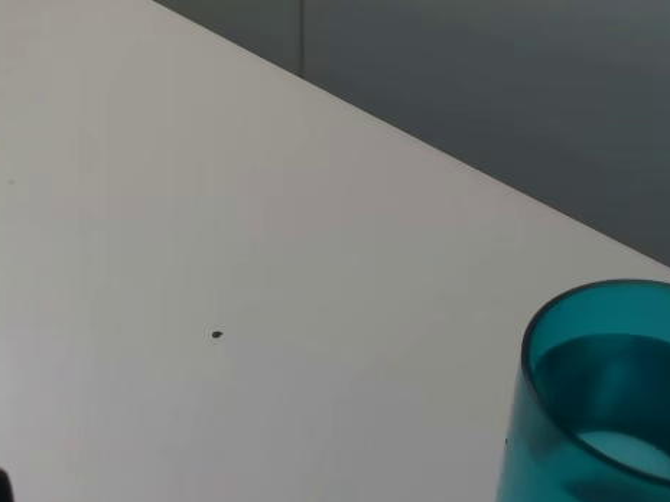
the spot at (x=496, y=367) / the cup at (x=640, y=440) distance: 0.075 m.
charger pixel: Not visible.
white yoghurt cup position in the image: No white yoghurt cup in view.
